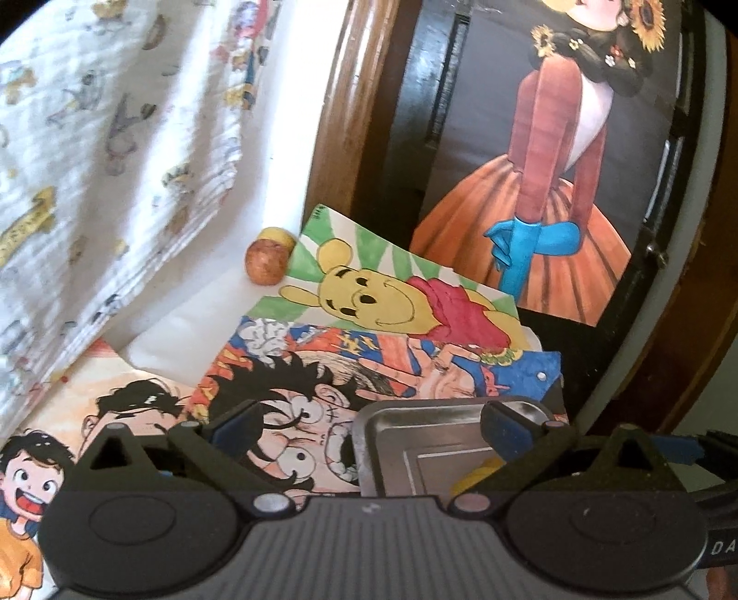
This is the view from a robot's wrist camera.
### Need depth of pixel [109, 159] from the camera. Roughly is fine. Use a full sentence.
The distance between the lens and pixel [109, 159] is 18 centimeters.

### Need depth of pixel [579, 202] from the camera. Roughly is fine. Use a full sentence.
The distance between the lens and pixel [579, 202] is 68 centimeters.

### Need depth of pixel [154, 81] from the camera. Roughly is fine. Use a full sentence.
The distance between the lens and pixel [154, 81] is 19 centimeters.

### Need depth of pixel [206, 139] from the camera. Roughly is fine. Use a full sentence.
The distance between the lens and pixel [206, 139] is 28 centimeters.

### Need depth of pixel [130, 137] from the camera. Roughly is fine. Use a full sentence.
The distance between the lens and pixel [130, 137] is 20 centimeters.

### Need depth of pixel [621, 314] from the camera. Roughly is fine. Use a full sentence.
The distance between the lens and pixel [621, 314] is 83 centimeters.

